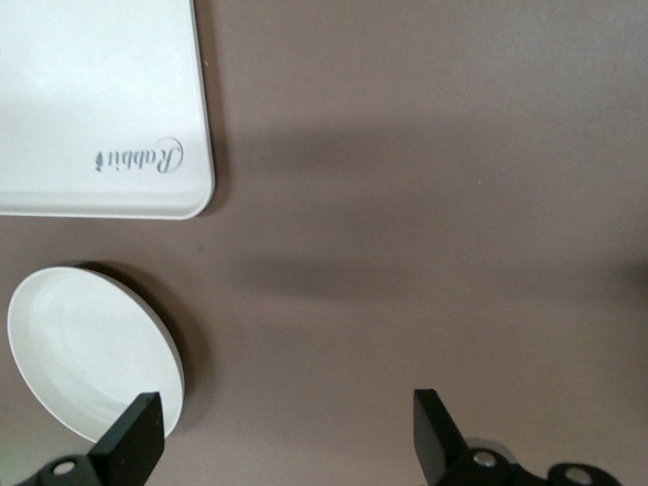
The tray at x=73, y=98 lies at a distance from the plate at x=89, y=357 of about 25.1 centimeters.
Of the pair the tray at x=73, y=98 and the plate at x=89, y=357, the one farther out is the plate.
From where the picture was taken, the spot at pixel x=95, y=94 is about 33.0 centimeters away.
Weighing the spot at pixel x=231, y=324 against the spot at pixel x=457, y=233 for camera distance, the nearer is the spot at pixel x=457, y=233.
